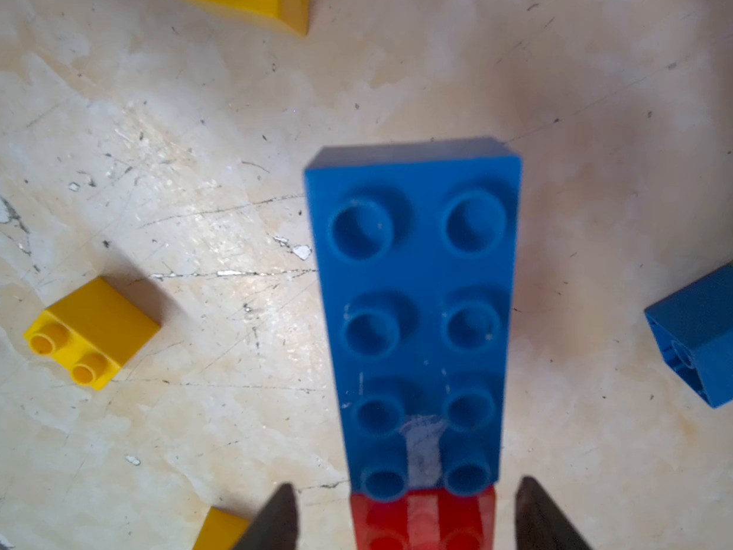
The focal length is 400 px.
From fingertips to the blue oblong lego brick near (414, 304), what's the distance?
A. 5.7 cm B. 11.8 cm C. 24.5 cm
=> A
